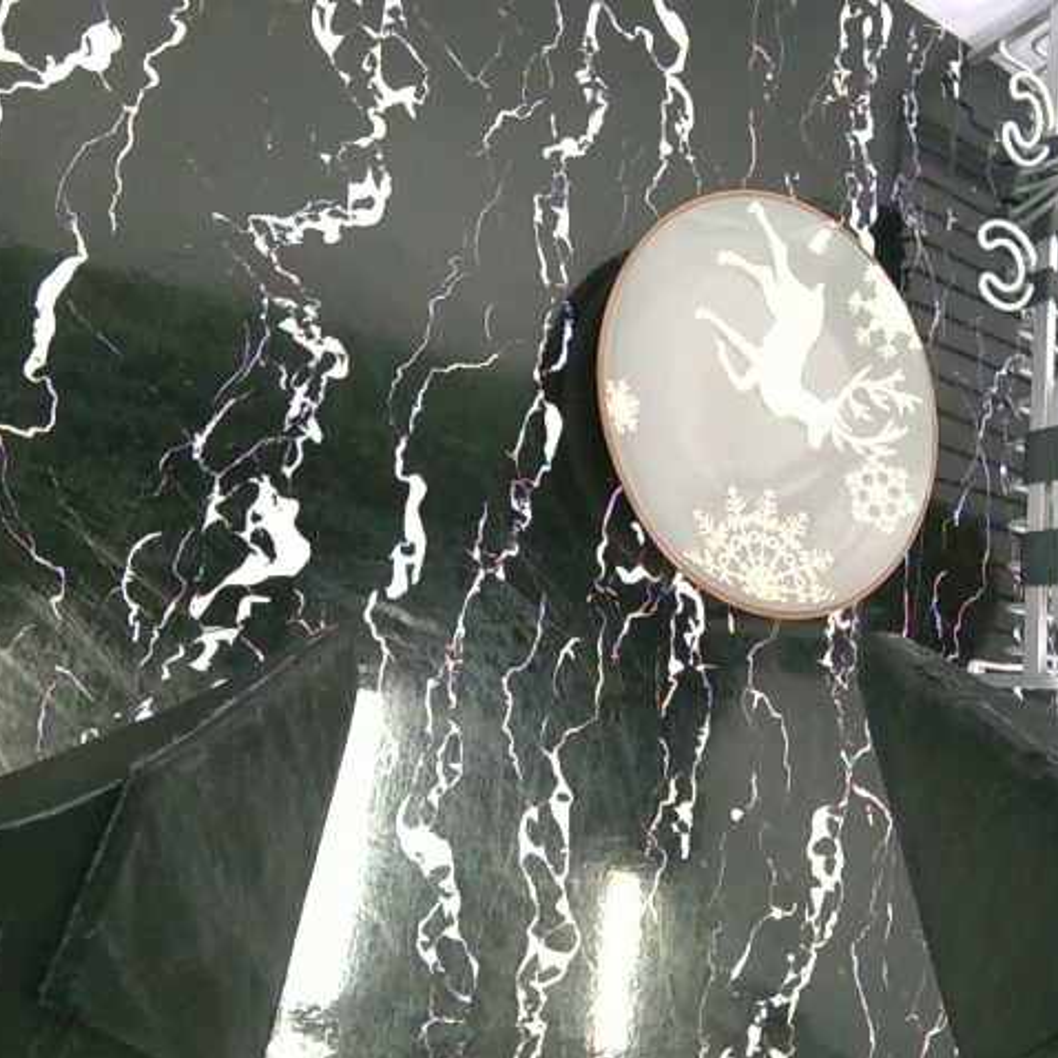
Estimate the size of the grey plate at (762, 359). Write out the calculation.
Physical size ≈ 21.0 cm
Edges: (689, 205), (848, 604)
Apparent size = sqrt((848 - 689)^2 + (604 - 205)^2) = 430 px
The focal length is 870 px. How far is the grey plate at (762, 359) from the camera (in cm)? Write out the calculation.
Depth = focal length * physical size / apparent size = 870 * 21.0 / 430 = 42.5 cm
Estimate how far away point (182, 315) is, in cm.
32.6
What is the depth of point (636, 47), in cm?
44.0
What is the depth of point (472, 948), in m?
0.361
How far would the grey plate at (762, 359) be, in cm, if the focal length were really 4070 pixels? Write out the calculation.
Depth = focal length * physical size / apparent size = 4070 * 21.0 / 430 = 198.8 cm
